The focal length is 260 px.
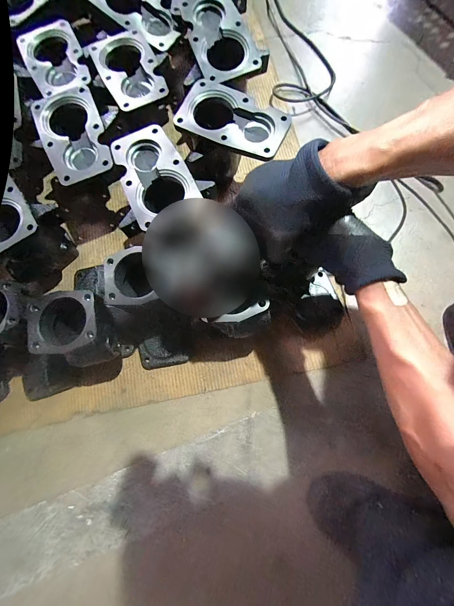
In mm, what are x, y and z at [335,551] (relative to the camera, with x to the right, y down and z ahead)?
(161, 368, 381)

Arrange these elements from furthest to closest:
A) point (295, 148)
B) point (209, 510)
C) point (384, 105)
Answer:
point (384, 105) → point (295, 148) → point (209, 510)

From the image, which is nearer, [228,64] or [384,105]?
[228,64]

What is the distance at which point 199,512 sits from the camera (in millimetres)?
429

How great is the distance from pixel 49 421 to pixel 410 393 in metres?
0.551

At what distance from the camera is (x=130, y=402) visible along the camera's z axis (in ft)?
1.530

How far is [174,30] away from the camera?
1.728 ft

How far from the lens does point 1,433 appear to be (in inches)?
18.07

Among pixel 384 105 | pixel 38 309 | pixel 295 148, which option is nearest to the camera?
pixel 38 309

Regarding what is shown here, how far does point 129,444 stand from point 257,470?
0.228 metres

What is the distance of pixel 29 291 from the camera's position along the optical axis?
1.316 feet

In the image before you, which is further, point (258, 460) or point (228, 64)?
point (228, 64)

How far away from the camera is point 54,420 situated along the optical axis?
0.462 metres

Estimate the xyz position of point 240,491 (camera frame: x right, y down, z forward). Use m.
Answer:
(0.023, 0.316, 0.432)

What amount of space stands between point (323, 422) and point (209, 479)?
8.62 inches

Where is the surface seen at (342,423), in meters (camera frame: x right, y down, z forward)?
(0.201, 0.209, 0.448)

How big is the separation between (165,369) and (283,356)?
0.723 feet

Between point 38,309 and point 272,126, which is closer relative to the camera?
point 38,309

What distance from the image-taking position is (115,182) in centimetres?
56.7

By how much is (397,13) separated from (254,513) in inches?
46.14

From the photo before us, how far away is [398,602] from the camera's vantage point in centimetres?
22.3

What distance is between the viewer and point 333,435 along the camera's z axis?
0.445 meters

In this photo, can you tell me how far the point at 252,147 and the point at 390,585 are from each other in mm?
565
